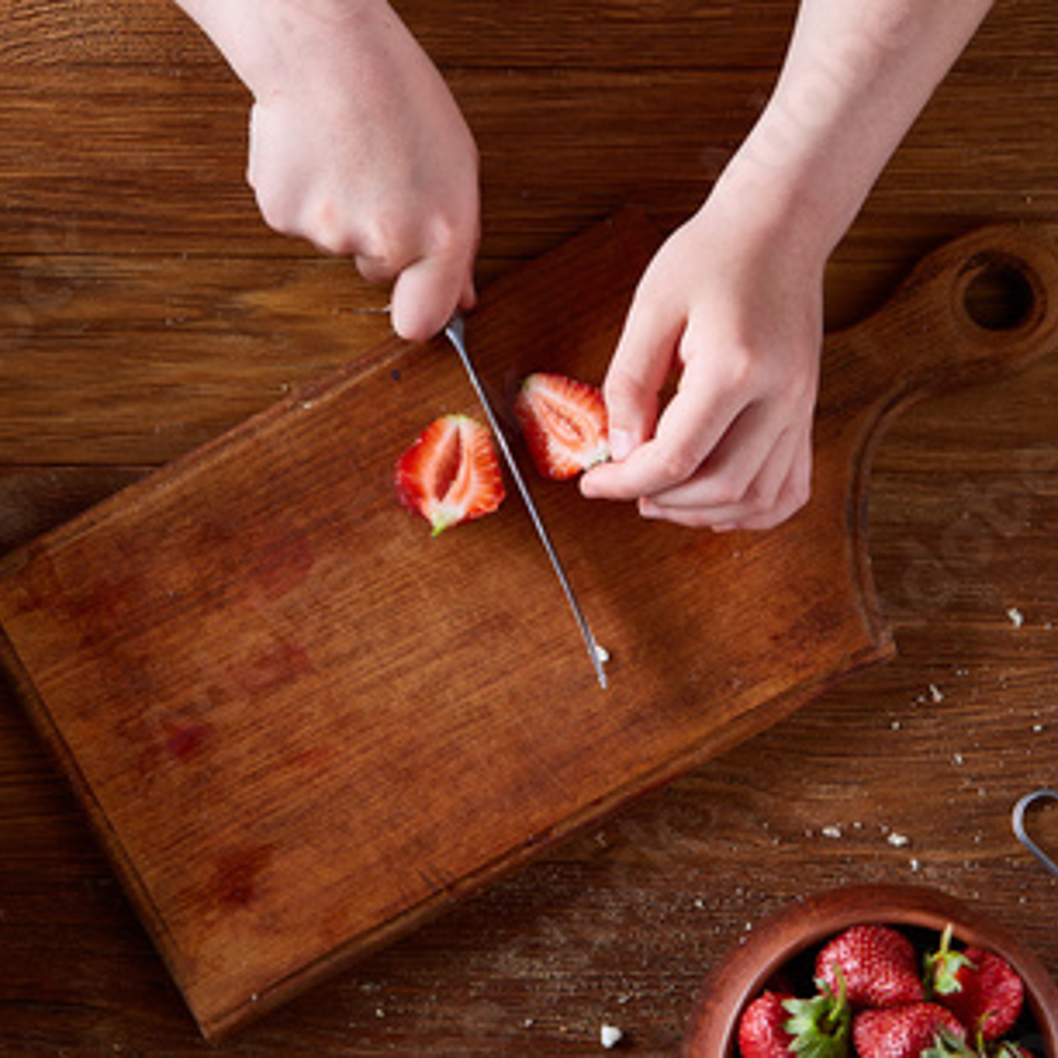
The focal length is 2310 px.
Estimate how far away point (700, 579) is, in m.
0.87
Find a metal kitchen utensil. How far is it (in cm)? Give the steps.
Position in the image: (527, 499)
Endpoints: (451, 316), (603, 689)
Apparent size = √((603 - 451)² + (689 - 316)²) = 403 px
Real size ≈ 14.9 cm
Distance = focal length × real size / apparent size = 2310 × 14.9 / 403 = 85.4 cm
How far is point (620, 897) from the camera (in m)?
0.89
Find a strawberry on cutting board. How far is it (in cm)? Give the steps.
Position in the image: (451, 471)
Endpoints: (433, 534), (468, 416)
Apparent size = √((468 - 433)² + (534 - 416)²) = 123 px
Real size ≈ 4.6 cm
Distance = focal length × real size / apparent size = 2310 × 4.6 / 123 = 86.4 cm
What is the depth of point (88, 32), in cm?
88.9
